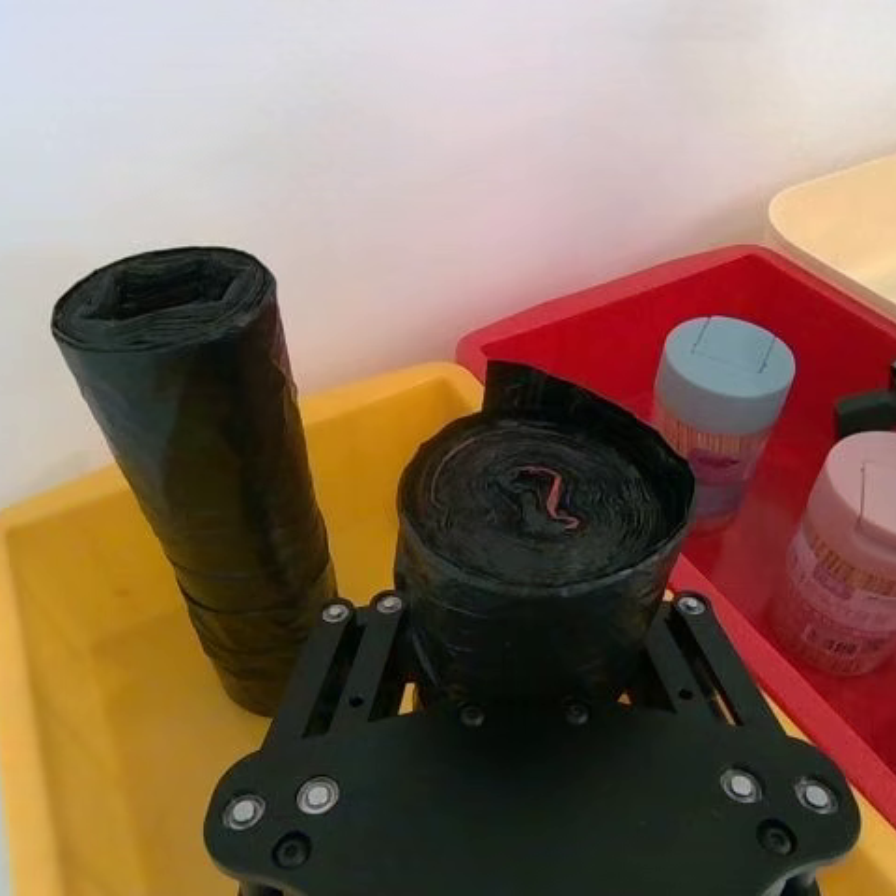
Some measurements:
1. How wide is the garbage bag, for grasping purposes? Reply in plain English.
Around 4.7 cm across.
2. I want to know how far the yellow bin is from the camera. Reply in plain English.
Close to 22.6 cm.
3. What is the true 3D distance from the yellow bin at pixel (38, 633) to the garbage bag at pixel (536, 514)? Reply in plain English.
18.6 cm or so.
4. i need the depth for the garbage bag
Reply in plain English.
12.2 cm from the camera.
